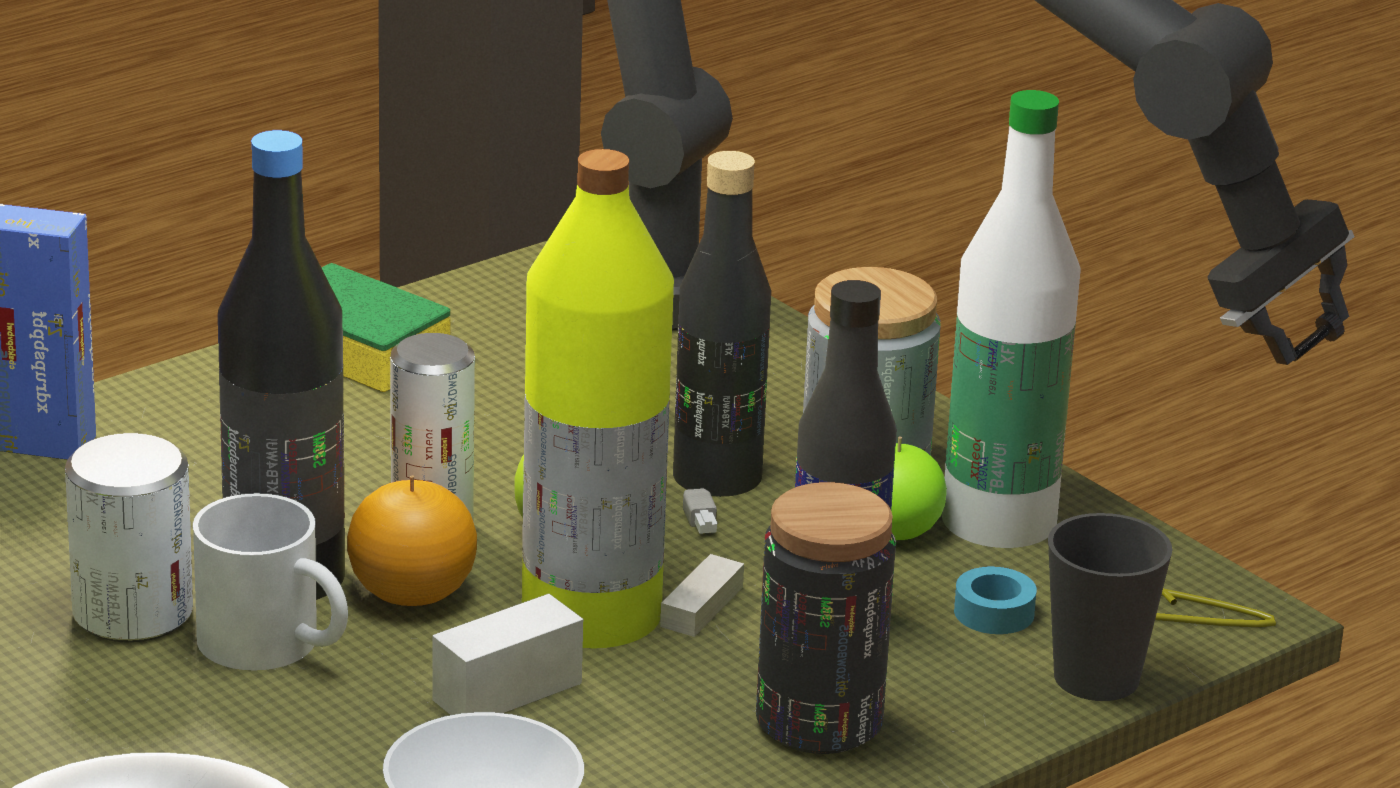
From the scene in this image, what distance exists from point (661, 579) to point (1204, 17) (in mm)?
500

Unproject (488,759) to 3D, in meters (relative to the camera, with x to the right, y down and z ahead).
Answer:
(-0.123, 0.213, 2.193)

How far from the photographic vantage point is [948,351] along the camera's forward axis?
14.745 feet

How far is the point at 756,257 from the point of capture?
2.44 meters

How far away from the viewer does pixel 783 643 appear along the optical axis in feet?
7.21

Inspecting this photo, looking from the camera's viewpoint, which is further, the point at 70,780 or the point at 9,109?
the point at 9,109

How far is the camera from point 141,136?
4.95 metres

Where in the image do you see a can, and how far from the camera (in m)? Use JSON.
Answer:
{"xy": [433, 413], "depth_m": 2.369}

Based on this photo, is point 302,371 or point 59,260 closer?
point 302,371

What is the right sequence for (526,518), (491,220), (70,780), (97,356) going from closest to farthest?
(70,780) → (526,518) → (491,220) → (97,356)

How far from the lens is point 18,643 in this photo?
230.5 centimetres

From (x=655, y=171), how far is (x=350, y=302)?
0.23 m

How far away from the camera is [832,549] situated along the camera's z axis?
216.0 centimetres

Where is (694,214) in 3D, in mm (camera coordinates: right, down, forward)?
(-4, -128, 2688)

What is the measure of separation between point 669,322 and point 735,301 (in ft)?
0.60

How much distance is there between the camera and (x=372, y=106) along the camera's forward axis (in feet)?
16.61

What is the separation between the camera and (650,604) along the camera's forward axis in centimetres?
233.1

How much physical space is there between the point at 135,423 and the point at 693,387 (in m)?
0.39
